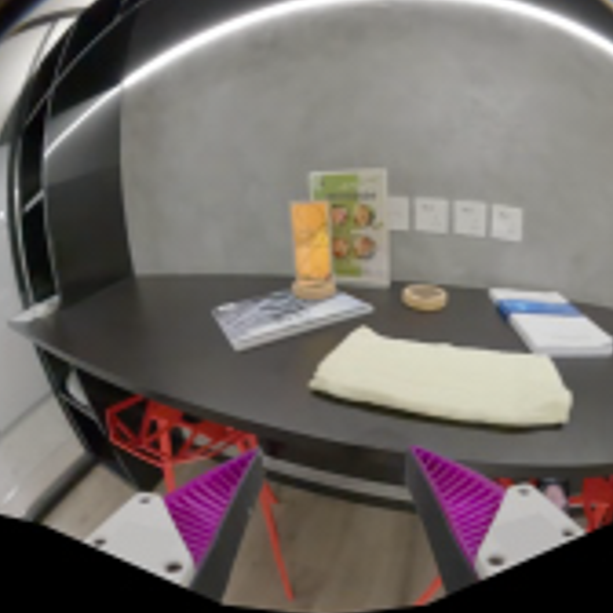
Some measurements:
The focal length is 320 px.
Q1. Am I right that the blue-and-white book @ column 549, row 319 is closer to the camera than the cream towel @ column 439, row 377, or not?
A1. no

Q2. Range to the tape roll @ column 425, row 297, in meters?
A2. 0.721 metres

Q3. When you look at this photo, can you tell me which of the two, the dark table @ column 173, row 330 or the upright yellow booklet @ column 341, row 235, is positioned farther away from the camera that took it?
A3. the upright yellow booklet

Q4. In the actual world, the spot at pixel column 238, row 206 is how far from the cream towel @ column 439, row 377, in meters?
A4. 0.801 metres

Q5. Compared to the magazine @ column 290, row 315, how much farther from the lens is the spot at pixel column 355, row 479, in meters?
A5. 0.517 metres

